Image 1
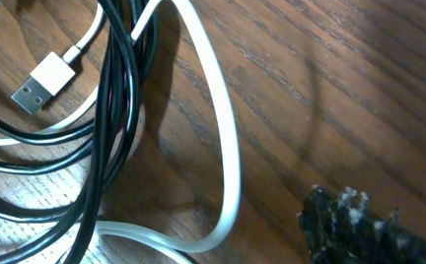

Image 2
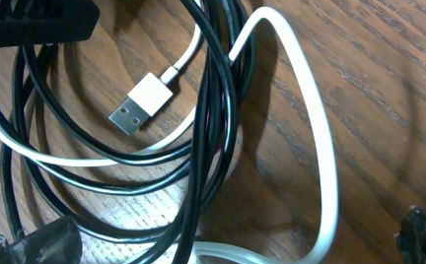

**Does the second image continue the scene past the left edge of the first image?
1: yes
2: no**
1

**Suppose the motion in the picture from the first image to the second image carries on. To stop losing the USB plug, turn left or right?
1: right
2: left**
1

